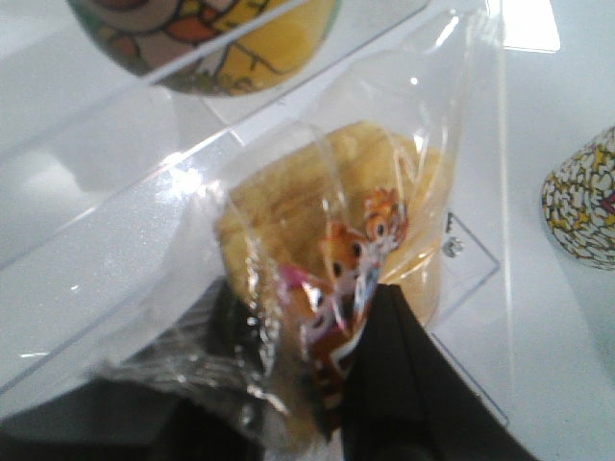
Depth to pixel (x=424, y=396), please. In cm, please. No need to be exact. 8 centimeters
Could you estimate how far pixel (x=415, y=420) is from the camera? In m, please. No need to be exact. 0.07 meters
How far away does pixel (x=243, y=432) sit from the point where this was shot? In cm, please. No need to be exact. 8 centimeters
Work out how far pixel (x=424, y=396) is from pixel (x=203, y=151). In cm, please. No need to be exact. 27 centimeters
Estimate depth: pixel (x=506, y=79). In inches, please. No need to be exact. 16 inches
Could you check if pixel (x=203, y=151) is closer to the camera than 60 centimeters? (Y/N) Y
